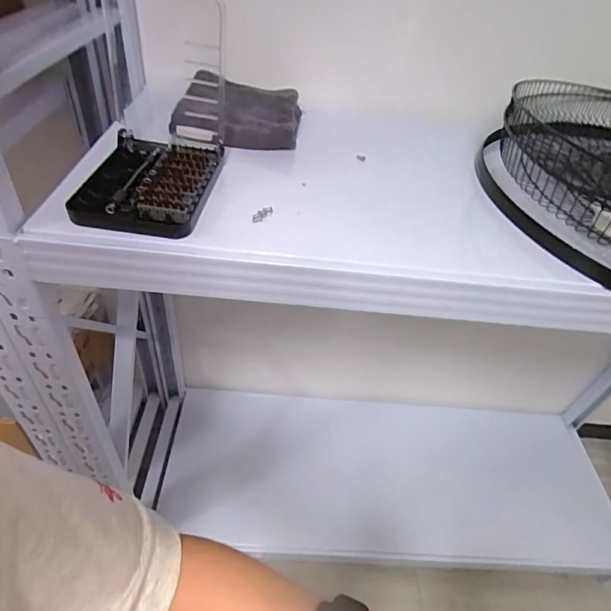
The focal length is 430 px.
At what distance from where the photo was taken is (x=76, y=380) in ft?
1.69

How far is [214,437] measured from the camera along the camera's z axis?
1104mm

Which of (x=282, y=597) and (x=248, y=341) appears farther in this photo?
(x=248, y=341)

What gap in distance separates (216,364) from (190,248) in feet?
2.61

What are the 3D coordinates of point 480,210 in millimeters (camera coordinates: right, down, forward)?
(259, -140, 635)

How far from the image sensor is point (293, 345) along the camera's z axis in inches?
43.22

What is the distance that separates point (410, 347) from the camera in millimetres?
1133

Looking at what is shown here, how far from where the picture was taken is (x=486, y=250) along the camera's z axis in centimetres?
65.6

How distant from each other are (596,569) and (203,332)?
1.07 metres

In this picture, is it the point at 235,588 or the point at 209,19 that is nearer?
the point at 235,588

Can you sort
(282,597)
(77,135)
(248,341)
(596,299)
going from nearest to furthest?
1. (282,597)
2. (596,299)
3. (77,135)
4. (248,341)

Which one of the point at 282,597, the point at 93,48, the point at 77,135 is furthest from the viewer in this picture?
the point at 77,135

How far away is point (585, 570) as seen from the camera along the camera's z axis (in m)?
0.98

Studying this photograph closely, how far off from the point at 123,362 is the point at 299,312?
0.42 m

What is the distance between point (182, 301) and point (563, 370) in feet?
3.35

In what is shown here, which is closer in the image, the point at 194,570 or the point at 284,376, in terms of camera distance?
the point at 194,570

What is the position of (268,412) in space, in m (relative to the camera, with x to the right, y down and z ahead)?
(-0.099, 0.286, 1.147)

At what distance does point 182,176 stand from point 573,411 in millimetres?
1283

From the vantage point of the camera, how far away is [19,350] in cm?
47.8

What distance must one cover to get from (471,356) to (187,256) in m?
0.98

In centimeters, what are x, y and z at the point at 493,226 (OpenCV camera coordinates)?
(28.1, -11.8, 64.2)

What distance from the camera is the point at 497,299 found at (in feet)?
1.35

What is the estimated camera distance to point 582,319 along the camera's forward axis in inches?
16.79
